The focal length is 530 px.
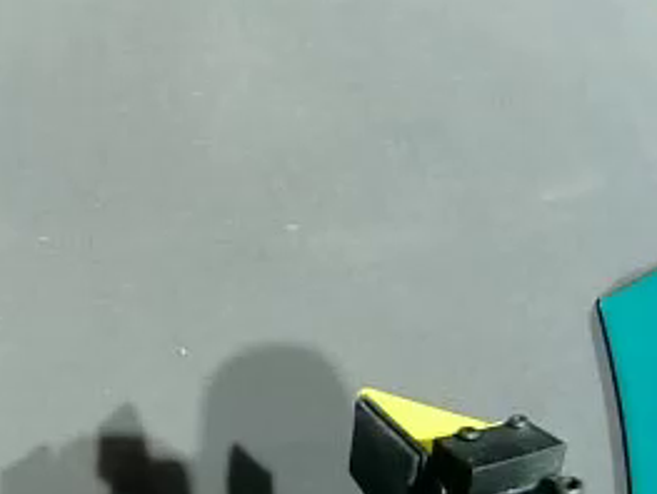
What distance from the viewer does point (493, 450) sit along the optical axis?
0.08m

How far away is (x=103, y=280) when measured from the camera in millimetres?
249

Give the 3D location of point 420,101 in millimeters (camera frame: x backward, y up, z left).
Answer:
(-343, 94, -65)

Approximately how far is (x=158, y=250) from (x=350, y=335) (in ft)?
0.36

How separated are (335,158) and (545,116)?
18.1 cm

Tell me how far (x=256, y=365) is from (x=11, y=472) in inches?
5.20

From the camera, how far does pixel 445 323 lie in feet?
0.95

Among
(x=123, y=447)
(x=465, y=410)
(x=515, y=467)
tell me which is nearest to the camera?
(x=515, y=467)

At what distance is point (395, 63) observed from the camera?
351 mm

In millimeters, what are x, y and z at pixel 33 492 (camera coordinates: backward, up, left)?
(-203, -121, 130)

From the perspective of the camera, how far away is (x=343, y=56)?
34.2 cm

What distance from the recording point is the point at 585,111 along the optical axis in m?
0.39

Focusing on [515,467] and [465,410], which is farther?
[465,410]

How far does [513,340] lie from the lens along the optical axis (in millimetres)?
296

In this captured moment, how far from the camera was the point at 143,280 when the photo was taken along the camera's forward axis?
25.5 cm

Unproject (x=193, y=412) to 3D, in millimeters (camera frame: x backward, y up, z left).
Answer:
(-239, -80, 61)

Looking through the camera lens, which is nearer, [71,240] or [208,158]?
[71,240]

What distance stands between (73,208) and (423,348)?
0.20 m

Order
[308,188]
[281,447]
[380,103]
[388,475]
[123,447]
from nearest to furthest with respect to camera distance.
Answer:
[388,475], [123,447], [281,447], [308,188], [380,103]

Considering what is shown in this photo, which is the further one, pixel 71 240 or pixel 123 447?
pixel 71 240

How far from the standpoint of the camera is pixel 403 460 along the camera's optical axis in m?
0.09

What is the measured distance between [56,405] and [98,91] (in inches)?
7.37

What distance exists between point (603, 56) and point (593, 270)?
222 mm
